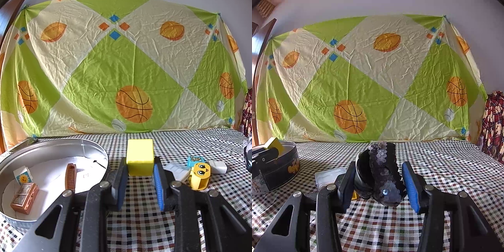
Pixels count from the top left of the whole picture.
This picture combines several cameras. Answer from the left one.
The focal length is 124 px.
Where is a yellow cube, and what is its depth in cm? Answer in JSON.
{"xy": [140, 157], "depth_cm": 10.8}
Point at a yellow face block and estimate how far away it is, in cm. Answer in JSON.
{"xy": [199, 176], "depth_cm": 20.3}
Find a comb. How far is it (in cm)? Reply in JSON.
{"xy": [70, 177], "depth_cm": 20.7}
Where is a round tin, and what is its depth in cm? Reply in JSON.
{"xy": [95, 151], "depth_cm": 27.6}
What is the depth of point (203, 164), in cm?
24.2
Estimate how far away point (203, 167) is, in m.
0.229
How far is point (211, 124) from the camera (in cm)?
60.0
